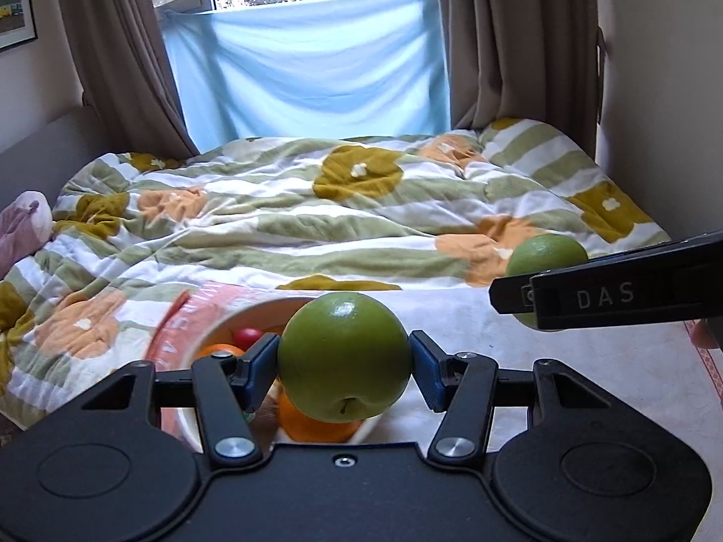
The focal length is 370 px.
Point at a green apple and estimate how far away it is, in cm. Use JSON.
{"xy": [343, 350], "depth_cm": 12.2}
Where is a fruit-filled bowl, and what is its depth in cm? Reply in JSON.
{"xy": [271, 316], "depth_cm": 38.6}
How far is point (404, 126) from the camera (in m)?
1.491
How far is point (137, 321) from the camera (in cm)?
72.5
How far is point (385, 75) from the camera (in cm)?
138.2
